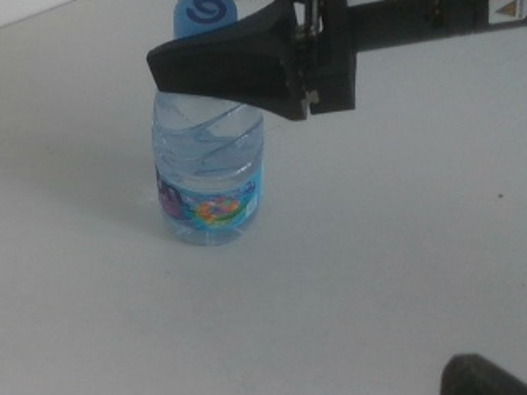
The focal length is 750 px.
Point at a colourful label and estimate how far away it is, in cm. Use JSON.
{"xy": [209, 210], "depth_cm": 44.9}
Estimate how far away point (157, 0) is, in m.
0.642
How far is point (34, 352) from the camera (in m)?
0.443
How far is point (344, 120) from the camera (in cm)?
54.3
